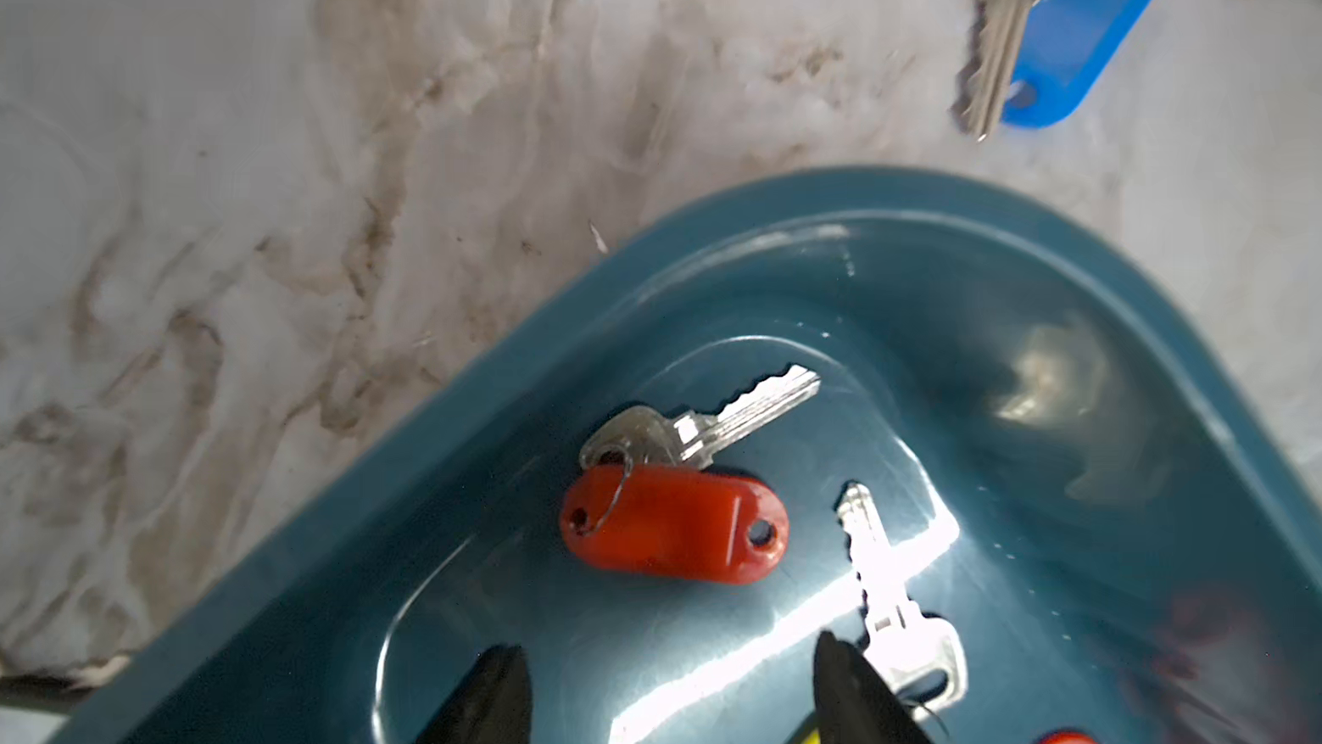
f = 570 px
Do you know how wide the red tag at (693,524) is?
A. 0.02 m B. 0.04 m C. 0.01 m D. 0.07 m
A. 0.02 m
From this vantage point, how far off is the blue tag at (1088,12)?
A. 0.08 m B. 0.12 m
B. 0.12 m
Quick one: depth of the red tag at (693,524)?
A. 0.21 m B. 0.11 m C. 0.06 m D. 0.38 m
B. 0.11 m
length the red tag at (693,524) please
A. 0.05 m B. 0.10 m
A. 0.05 m
